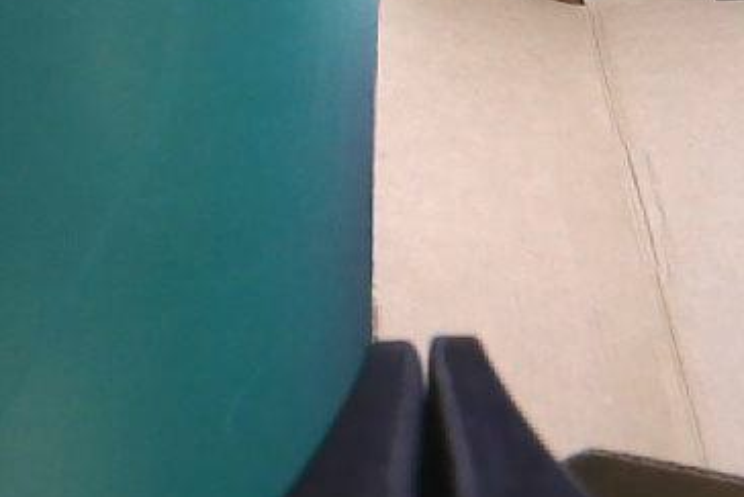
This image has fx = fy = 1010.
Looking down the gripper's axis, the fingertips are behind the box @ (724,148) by 26.0 cm.
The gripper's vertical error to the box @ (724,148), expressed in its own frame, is 6.5 cm down.
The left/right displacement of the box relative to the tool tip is 11.9 cm to the right.
